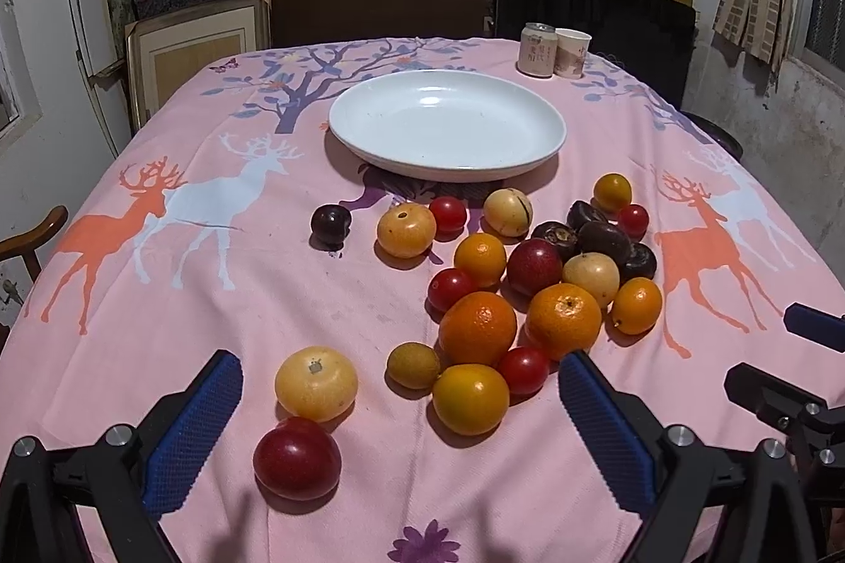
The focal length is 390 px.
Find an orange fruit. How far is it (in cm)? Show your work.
Pixel: (479, 325)
Edges: (440, 326), (516, 330)
Apparent span = √((516 − 440)² + (330 − 326)²) = 76 px
Actual span ≈ 4.1 cm
Depth = focal length × actual span / apparent span = 390 × 4.1 / 76 = 21.0 cm
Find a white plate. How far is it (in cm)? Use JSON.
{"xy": [437, 126], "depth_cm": 42.6}
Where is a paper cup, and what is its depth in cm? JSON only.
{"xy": [574, 43], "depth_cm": 55.6}
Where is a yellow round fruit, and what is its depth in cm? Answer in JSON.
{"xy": [469, 393], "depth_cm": 17.4}
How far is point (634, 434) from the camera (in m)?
0.065
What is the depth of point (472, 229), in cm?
30.8
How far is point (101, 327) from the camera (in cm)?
21.8
